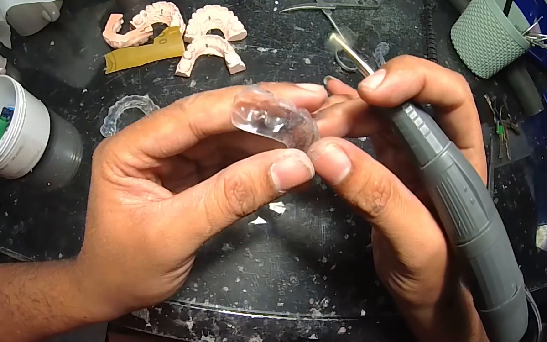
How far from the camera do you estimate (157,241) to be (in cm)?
9.9

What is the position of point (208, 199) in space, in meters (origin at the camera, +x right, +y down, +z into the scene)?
(-0.024, 0.011, 0.102)

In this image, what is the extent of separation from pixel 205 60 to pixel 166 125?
0.179 meters

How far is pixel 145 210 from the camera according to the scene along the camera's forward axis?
0.345ft

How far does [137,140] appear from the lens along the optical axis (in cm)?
10.1

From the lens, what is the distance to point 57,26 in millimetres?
247

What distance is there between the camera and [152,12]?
0.243 metres

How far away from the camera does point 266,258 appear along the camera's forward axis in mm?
217

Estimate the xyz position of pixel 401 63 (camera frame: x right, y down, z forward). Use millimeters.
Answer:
(49, -39, 91)

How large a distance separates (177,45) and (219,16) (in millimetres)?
53

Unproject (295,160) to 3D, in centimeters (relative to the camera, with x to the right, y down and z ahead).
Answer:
(0.8, -0.4, 10.2)

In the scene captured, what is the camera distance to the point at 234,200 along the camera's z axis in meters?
0.103

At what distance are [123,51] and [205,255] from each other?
8.29 inches

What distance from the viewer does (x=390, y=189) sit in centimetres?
10.2

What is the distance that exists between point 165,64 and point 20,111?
0.472 ft

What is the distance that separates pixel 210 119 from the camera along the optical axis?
98 mm

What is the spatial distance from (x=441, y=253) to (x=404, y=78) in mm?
74
